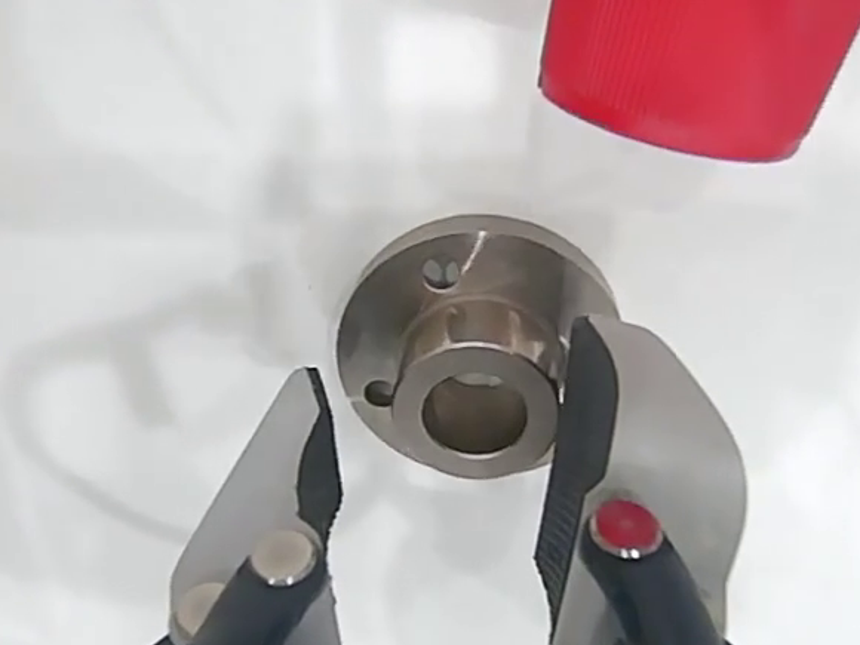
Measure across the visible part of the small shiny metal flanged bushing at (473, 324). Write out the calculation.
Real size ≈ 4.7 cm
Edge pixels: (412, 457), (521, 223)
Size in the image = √((521 - 412)² + (457 - 223)²) = 258 px
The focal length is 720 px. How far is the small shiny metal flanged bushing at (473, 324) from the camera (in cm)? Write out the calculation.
Distance = focal length × real size / size in the image = 720 × 4.7 / 258 = 13.1 cm
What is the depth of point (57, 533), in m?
0.195
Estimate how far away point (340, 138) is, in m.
0.129
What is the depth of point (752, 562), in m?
0.176
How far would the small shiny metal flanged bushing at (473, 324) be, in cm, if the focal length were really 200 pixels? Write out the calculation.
Distance = focal length × real size / size in the image = 200 × 4.7 / 258 = 3.6 cm
